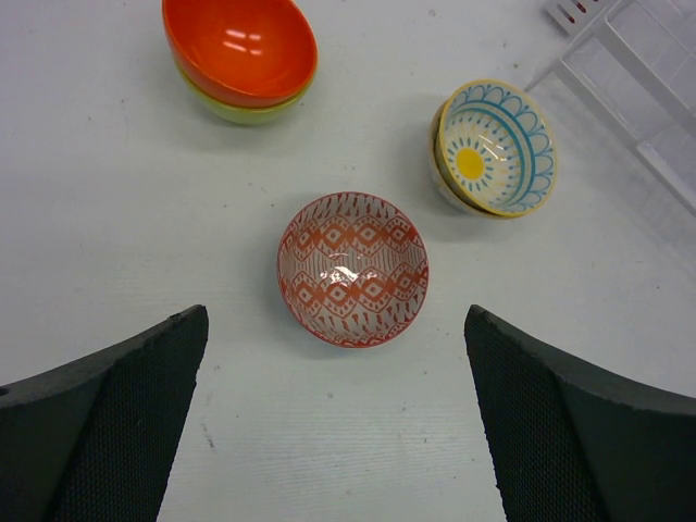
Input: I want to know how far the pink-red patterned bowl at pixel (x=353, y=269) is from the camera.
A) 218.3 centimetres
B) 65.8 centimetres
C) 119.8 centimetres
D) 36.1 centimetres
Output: D
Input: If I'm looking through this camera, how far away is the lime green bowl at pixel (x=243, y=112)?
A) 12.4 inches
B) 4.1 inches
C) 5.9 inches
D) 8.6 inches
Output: A
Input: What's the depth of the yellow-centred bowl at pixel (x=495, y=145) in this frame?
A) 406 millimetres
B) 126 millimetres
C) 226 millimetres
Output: A
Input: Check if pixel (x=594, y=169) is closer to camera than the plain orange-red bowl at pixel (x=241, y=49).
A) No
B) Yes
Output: A
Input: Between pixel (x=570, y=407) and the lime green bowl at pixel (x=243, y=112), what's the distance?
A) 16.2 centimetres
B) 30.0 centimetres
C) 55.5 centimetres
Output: B
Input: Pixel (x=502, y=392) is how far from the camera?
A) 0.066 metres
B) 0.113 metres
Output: B
